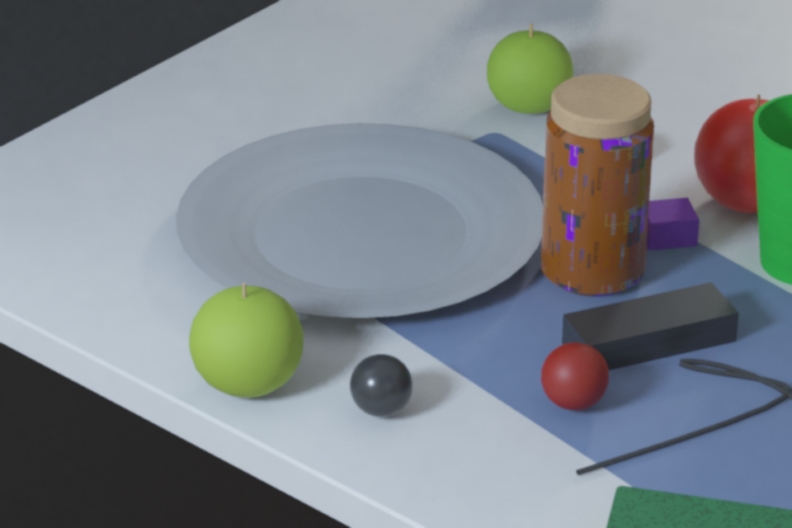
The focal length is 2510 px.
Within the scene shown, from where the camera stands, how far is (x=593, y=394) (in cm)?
156.0

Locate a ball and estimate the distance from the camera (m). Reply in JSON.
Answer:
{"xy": [381, 385], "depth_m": 1.551}

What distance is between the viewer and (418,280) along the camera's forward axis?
170.0 centimetres

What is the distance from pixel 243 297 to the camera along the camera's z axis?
1.57 metres

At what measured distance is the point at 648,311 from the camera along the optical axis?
5.363ft

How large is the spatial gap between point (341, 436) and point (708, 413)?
0.760 feet

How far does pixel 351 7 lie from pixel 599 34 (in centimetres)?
20.6

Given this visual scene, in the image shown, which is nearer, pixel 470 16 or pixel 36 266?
pixel 36 266

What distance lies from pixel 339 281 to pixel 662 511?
33.9cm

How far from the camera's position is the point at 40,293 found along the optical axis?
5.561 feet

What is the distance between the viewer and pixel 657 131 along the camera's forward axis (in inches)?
74.00

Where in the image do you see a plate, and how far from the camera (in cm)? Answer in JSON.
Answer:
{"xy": [361, 219], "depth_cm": 176.7}

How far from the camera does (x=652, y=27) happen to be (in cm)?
202.1

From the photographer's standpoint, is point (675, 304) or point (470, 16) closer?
point (675, 304)

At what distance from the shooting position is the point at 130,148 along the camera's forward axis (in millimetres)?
1858

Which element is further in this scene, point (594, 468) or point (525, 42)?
point (525, 42)

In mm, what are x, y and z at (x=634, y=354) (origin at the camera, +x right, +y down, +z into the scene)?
(154, 58, 1619)

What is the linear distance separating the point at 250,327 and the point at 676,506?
0.951 ft

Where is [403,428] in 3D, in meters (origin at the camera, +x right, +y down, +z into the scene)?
(0.005, 0.103, 1.566)
